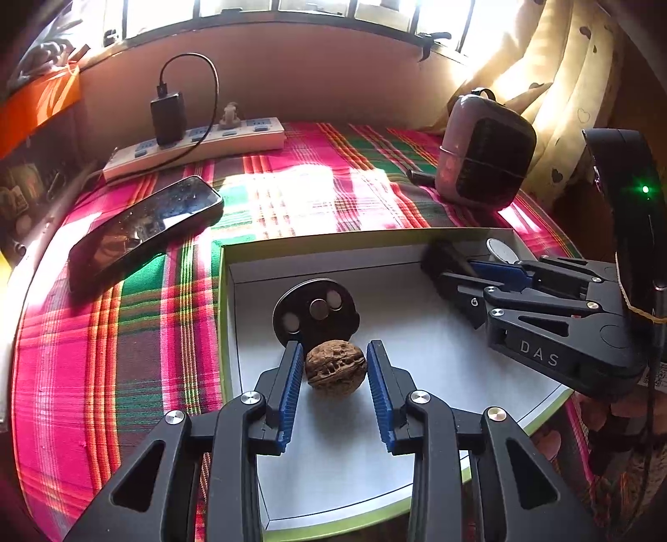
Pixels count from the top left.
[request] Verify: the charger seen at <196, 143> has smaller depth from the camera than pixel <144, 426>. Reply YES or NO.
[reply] NO.
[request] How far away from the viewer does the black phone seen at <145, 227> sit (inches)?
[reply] 6.7 in.
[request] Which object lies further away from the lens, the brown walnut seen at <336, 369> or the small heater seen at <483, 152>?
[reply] The small heater.
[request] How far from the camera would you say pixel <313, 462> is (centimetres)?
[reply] 10.2 cm.
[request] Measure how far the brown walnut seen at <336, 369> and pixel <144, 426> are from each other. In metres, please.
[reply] 0.113 m.
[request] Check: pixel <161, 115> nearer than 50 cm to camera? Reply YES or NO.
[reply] YES.
